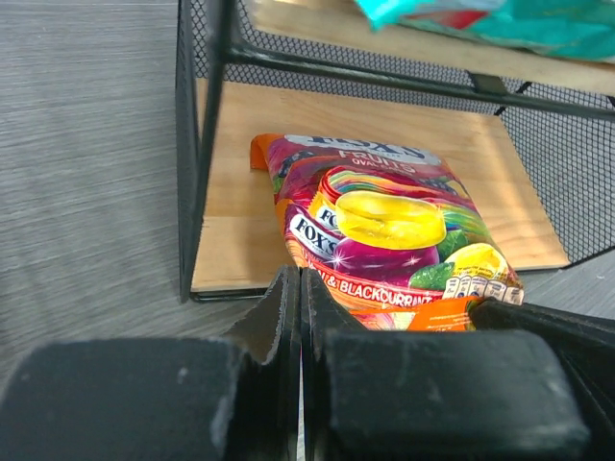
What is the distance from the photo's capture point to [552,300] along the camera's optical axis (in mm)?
290

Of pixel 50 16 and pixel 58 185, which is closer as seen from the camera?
pixel 58 185

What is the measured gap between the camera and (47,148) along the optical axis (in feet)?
0.71

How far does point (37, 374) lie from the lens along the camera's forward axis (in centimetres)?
3.2

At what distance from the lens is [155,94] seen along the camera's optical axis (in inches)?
10.11

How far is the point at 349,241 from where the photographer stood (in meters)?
0.17

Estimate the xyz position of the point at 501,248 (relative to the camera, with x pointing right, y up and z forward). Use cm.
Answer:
(14.1, -1.2, 27.5)

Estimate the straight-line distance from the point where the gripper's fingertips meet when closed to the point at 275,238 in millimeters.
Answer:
74

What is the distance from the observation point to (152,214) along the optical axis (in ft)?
0.71

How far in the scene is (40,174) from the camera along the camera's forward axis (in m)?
0.21

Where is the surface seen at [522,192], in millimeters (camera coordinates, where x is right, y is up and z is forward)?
(179, 33, 313)

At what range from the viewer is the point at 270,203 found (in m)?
0.23

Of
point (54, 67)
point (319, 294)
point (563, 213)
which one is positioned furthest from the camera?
point (563, 213)

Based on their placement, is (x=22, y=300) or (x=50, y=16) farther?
(x=50, y=16)

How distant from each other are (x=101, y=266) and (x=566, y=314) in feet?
0.73

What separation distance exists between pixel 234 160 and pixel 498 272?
0.16m

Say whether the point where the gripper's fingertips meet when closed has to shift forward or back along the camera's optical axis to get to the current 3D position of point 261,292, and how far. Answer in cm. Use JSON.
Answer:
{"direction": "forward", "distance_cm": 6.7}

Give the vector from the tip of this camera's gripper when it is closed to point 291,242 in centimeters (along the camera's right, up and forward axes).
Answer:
(-0.4, 1.4, 1.6)

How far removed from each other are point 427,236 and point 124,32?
26.1 cm

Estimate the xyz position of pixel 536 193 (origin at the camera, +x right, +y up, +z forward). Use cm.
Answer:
(19.4, 3.3, 31.9)

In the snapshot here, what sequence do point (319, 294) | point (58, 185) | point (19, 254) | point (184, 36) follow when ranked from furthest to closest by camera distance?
point (58, 185) > point (19, 254) > point (184, 36) > point (319, 294)

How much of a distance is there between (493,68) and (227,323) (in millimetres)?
169

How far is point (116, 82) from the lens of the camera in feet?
0.82

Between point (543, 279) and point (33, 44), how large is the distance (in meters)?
0.40

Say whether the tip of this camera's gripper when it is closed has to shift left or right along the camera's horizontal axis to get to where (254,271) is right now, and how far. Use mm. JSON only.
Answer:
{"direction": "left", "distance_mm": 26}

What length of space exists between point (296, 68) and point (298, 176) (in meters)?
0.10
